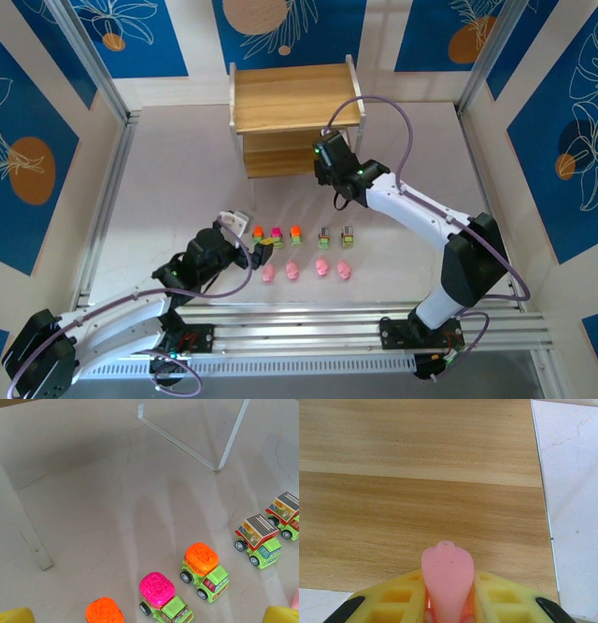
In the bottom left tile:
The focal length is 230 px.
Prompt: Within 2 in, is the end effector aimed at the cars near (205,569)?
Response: no

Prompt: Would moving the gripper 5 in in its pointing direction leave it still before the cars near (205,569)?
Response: no

